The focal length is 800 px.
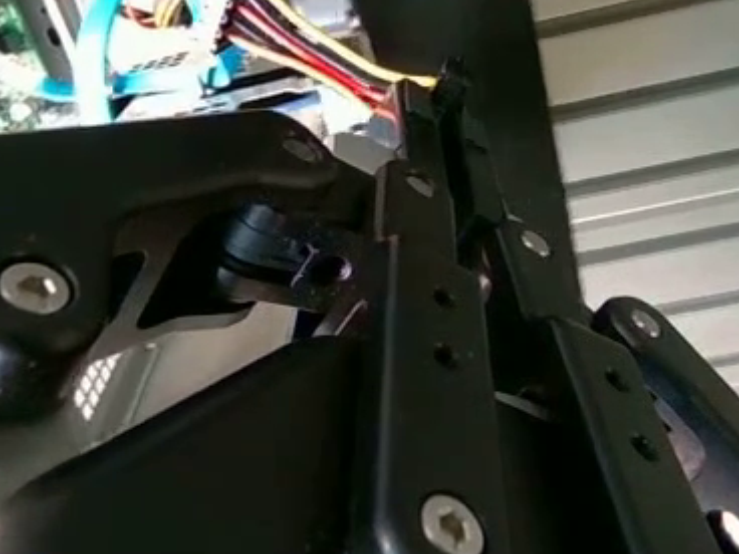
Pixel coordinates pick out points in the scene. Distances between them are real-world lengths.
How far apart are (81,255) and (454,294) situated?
0.043m

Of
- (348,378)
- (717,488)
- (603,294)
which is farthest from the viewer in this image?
(603,294)

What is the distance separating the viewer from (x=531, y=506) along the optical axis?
84 millimetres

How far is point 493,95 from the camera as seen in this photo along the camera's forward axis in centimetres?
16.8

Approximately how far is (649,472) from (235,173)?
0.060 meters

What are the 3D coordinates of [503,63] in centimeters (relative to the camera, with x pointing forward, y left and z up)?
(16.4, -2.8, 4.5)

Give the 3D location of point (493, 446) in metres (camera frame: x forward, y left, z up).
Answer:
(0.079, -0.012, -0.016)

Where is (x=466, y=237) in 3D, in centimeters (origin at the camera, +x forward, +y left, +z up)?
(13.3, -1.6, 0.7)

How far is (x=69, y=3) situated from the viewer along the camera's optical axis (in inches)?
12.76

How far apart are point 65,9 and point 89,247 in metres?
0.286

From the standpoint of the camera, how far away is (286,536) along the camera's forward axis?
68 mm

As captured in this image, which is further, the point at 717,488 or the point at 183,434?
the point at 717,488

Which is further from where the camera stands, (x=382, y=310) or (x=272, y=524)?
(x=382, y=310)

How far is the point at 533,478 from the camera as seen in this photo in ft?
0.286

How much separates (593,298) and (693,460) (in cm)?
30.4

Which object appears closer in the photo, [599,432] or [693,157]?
[599,432]

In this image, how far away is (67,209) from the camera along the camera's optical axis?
3.26 inches

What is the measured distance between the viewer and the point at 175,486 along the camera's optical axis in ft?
0.217

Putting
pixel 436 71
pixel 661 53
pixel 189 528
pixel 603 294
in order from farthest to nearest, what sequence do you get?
pixel 603 294
pixel 661 53
pixel 436 71
pixel 189 528

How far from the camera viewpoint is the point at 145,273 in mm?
98

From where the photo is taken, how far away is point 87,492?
0.204ft

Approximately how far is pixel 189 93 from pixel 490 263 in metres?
0.169

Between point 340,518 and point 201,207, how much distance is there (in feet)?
0.148
